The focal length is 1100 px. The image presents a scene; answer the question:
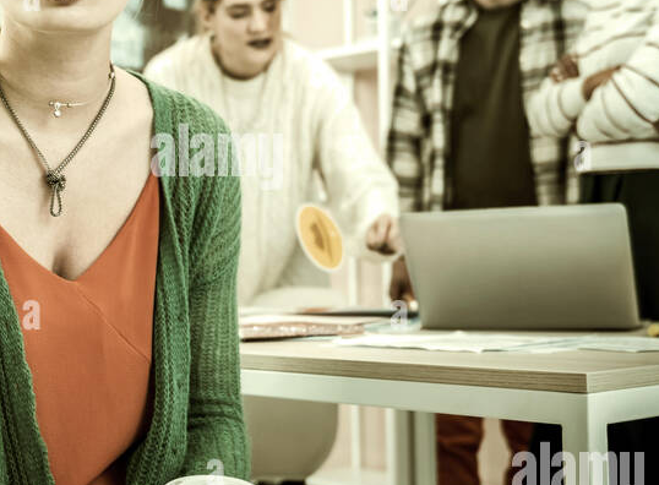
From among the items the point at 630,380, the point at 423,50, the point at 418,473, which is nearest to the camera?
the point at 630,380

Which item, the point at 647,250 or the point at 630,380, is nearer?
the point at 630,380

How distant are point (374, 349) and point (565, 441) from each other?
31cm

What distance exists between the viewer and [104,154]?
103cm

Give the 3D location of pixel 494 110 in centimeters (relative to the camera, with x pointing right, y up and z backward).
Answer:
(37, 30, -252)

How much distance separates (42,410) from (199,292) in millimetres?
187

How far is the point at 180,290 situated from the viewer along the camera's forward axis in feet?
3.31

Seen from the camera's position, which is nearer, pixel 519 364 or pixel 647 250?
pixel 519 364

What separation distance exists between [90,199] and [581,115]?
1338 millimetres

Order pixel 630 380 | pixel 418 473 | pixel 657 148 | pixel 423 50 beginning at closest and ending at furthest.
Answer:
pixel 630 380
pixel 418 473
pixel 657 148
pixel 423 50

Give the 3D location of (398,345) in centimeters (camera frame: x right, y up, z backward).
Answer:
(7, -11, -122)

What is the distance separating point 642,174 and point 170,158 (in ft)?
4.31

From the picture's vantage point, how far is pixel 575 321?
141cm

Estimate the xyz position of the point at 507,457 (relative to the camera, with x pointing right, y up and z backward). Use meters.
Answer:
(0.46, -0.56, -2.98)

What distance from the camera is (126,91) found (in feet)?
3.56

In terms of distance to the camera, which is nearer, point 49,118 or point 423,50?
point 49,118

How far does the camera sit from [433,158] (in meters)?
2.58

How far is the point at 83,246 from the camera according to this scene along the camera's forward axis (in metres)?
1.00

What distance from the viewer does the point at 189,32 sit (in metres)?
3.70

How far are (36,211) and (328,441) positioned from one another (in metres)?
1.24

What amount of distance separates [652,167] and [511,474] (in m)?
0.82

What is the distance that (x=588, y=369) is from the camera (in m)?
0.94

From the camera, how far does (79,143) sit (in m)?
1.02
